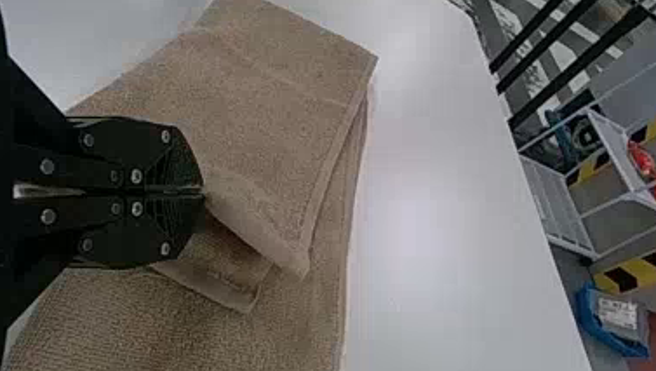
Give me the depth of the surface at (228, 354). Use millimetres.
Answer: 206 millimetres.
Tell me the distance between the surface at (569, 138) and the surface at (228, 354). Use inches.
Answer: 105.5 inches.
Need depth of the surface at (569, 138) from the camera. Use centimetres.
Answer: 234.5 centimetres.
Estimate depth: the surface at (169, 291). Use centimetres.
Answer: 21.3 centimetres.
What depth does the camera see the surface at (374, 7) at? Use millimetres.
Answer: 570 millimetres.
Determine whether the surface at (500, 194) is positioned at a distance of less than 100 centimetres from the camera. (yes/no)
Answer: Yes.
